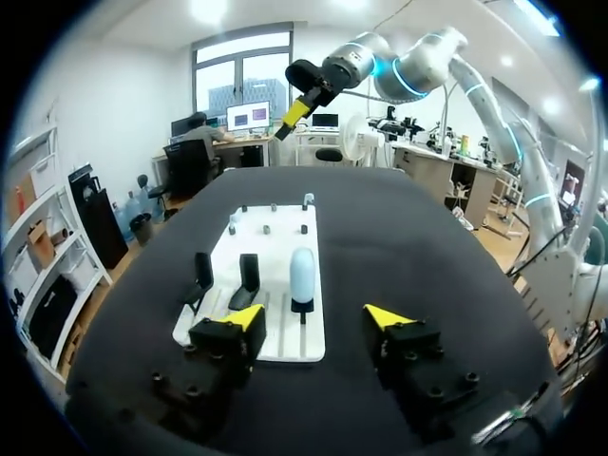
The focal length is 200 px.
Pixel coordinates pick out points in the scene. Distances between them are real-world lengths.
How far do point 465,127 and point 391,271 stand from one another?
334.0 cm

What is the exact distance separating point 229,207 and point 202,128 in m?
1.556

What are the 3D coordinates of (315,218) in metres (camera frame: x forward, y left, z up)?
(0.362, -0.005, 0.024)

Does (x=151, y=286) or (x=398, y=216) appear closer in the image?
(x=151, y=286)

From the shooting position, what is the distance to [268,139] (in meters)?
1.809

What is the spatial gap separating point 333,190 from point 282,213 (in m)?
0.174

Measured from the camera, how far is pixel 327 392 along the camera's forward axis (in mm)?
122

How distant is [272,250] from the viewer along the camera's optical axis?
277 mm

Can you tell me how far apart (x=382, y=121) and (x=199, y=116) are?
179.8 centimetres

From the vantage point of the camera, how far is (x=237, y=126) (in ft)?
6.582

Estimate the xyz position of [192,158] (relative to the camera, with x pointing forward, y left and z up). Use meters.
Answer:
(1.374, 1.010, 0.623)

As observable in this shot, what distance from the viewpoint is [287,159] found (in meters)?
2.511

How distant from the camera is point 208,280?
20.6cm

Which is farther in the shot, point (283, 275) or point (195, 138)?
point (195, 138)

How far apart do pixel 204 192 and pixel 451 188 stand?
182.9 cm

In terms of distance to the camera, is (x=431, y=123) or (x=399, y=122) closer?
(x=399, y=122)

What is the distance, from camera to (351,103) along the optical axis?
7.439ft

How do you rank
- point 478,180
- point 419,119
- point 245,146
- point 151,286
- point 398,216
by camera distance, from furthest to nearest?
point 419,119 > point 245,146 > point 478,180 > point 398,216 > point 151,286

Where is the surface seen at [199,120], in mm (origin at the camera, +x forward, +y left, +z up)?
(1602, 1178, 1171)

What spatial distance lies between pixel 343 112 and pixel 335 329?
2793mm

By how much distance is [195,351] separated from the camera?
2.51 inches

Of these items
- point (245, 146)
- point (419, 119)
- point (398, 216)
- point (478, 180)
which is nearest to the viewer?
point (398, 216)

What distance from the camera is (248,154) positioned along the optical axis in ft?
6.561
